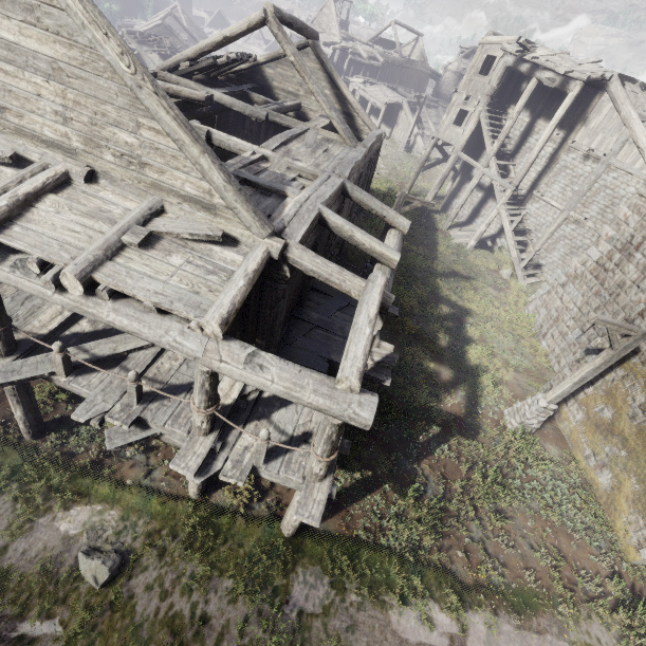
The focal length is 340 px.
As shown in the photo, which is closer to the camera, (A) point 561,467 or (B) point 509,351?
(A) point 561,467

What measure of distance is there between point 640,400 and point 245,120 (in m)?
21.0

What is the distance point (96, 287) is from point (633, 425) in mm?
14284

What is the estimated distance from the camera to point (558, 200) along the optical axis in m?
19.9

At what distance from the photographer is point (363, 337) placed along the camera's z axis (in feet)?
18.5

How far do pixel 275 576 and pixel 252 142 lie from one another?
20.0 meters

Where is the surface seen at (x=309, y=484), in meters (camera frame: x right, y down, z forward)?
(-0.27, 3.13, 6.56)

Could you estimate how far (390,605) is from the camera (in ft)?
25.0

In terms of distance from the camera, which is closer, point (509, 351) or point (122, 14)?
point (509, 351)

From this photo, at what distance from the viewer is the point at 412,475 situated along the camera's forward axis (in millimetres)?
10101

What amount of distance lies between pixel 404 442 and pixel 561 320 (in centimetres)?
990

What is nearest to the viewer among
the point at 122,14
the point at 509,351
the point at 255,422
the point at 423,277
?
the point at 255,422

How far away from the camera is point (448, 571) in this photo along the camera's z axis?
8.44m

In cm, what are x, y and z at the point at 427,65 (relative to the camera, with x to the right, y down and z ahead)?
(1387, -3424, 4486)

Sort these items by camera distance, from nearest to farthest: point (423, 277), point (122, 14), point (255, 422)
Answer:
point (255, 422) < point (423, 277) < point (122, 14)

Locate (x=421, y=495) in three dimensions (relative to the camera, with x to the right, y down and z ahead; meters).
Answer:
(2.88, 5.05, 9.97)

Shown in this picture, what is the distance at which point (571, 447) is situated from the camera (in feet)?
39.3

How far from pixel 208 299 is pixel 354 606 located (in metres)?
7.29

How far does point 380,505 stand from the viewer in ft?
31.0

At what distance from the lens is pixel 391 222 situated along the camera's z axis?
10.3 m

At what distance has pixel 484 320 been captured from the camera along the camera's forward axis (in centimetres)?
1708

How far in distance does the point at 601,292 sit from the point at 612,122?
10.5 m

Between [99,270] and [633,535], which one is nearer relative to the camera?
[99,270]
